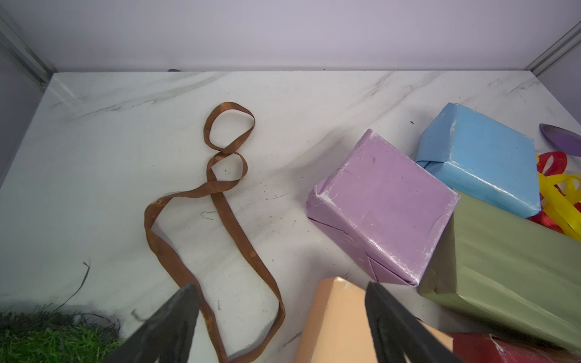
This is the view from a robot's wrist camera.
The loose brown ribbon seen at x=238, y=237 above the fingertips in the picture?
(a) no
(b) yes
b
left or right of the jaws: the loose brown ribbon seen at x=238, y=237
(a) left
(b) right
a
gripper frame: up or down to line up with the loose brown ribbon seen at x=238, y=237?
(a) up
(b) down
b
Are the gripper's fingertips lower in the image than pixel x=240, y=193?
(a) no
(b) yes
b
